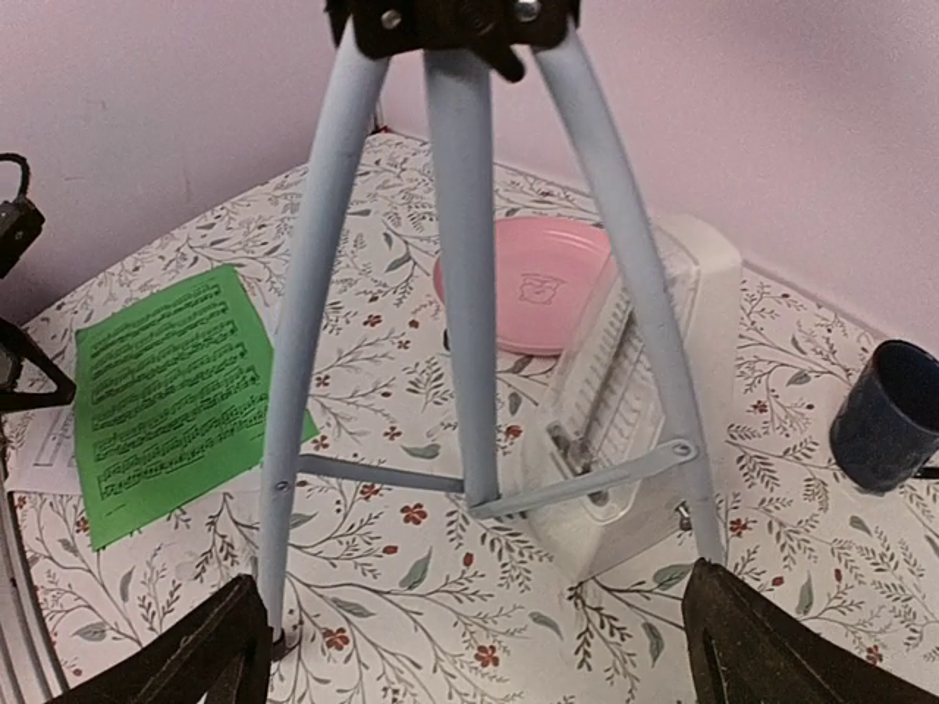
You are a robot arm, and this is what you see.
Relative to the gripper, how far over to the left or right is the dark blue mug at pixel 888,418?
A) 10.9 in to the left B) 10.9 in to the right
Answer: B
you're the gripper. is the white pyramid metronome at pixel 712,330 less than 2 in from your fingertips?
A) No B) Yes
Answer: A
What's the remaining forward stroke to the dark blue mug at pixel 888,418?
A) 3.8 in B) 5.6 in C) 2.5 in
Answer: B
